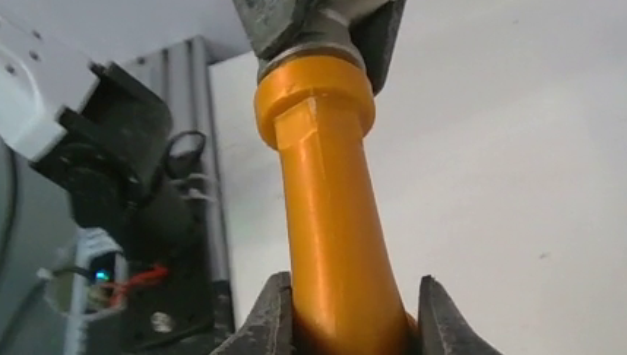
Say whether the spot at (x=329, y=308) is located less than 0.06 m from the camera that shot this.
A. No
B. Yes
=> A
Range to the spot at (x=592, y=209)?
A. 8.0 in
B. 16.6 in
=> B
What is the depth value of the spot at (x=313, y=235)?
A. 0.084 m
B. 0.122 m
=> B
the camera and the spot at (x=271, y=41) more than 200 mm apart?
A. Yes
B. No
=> B
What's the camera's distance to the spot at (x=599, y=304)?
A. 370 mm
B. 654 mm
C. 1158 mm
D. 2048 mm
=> A
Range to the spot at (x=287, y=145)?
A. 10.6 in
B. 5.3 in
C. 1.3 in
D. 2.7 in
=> B
